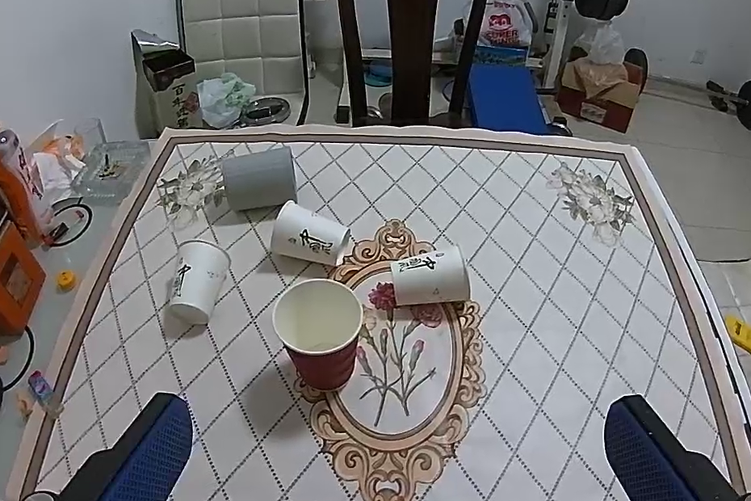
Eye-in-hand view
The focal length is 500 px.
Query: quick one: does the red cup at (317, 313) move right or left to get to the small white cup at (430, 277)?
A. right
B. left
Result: A
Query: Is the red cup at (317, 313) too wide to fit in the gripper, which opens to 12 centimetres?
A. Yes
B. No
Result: B
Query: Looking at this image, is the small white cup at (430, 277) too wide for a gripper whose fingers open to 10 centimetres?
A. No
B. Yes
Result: A
